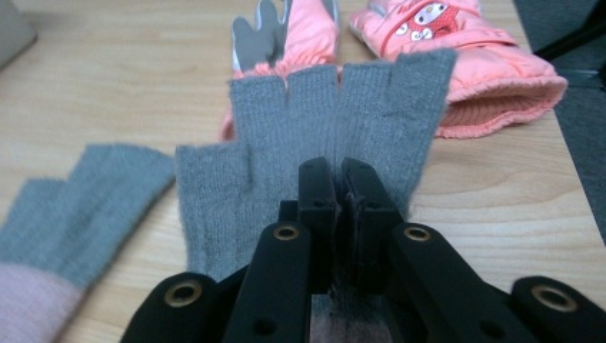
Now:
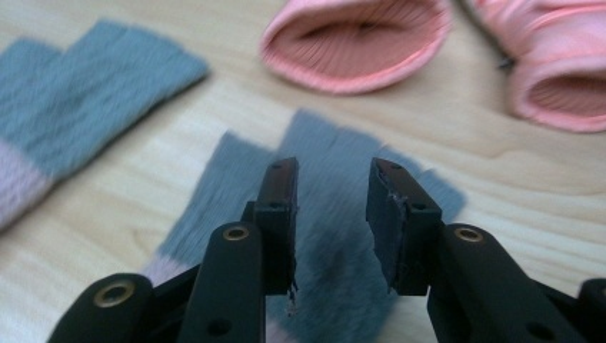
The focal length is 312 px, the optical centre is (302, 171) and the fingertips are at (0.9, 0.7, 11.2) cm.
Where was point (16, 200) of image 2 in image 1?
[61, 315]
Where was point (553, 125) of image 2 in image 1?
[458, 136]
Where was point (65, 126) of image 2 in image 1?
[84, 243]
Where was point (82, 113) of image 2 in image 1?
[94, 229]
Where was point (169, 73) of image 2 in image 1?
[154, 176]
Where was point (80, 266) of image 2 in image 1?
out of view
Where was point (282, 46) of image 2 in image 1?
[236, 131]
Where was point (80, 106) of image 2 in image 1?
[91, 223]
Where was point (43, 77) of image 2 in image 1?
[56, 207]
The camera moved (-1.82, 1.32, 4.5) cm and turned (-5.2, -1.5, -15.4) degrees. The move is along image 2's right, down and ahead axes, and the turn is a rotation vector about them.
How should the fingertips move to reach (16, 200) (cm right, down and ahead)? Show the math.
Match in image 1: (61, 315)
Lens distortion: small
With the camera's turn undone = (61, 315) rotated by (5.2, 1.5, 15.4) degrees = (56, 216)
Shift in x = 56 - 16 = 40 px
Pixels from centre = 56 - 302 = -246 px
Depth = (focal length · move right - pixels from centre · move ahead) / shift = (312 · (-1.82) - (-246) · 4.5) / 40 = (-567.84 - (-1107)) / 40 = 539.16 / 40 = 13.5 cm
Right of the camera = (x - centre x) · depth / focal length = (16 - 302) · 13.5 / 312 = -12.4 cm
Down from the camera = (y - centre y) · depth / focal length = (200 - 171) · 13.5 / 312 = 1.3 cm
From the fingertips = (right, down, depth) - fingertips = (-12.4, 1.3, 13.5) - (0.9, 0.7, 11.2) = (-13.3, 0.6, 2.3) cm
Is that point where the fingertips would close? no
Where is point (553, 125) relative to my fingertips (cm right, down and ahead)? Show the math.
Match in image 1: (458, 136)
Lens distortion: small
With the camera's turn undone = (458, 136) rotated by (5.2, 1.5, 15.4) degrees = (477, 152)
Shift in x = 477 - 553 = -76 px
Pixels from centre = 477 - 302 = 175 px
Depth = (focal length · move right - pixels from centre · move ahead) / shift = (312 · (-1.82) - 175 · 4.5) / (-76) = (-567.84 - 787.5) / (-76) = -1355.34 / (-76) = 17.8 cm
Right of the camera ≈ 14.5 cm
Down from the camera ≈ -2.7 cm
From the fingertips = (right, down, depth) - fingertips = (14.5, -2.7, 17.8) - (0.9, 0.7, 11.2) = (13.6, -3.4, 6.6) cm
Is that point where the fingertips would close? no
